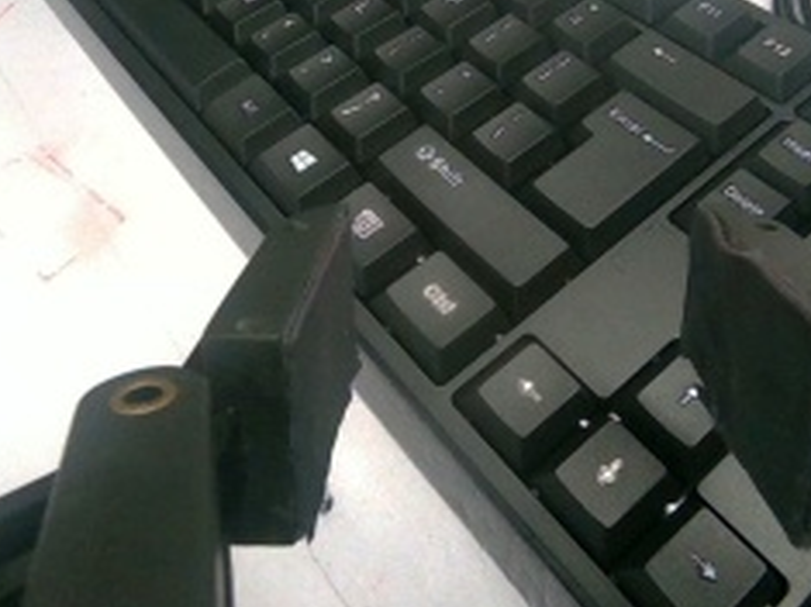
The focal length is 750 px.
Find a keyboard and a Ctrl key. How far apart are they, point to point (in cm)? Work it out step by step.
Keyboard: at (415, 53), depth ≈ 18.1 cm
Ctrl key: at (436, 312), depth ≈ 14.0 cm
Difference in the image plane ≈ 5.8 cm
Depth difference = 18.1 − 14.0 = 4.1 cm
Distance = √(difference in the image plane² + depth difference²) = √(5.8² + 4.1²) = 7.1 cm
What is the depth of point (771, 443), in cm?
7.8
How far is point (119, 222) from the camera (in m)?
0.185
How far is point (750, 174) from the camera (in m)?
0.154
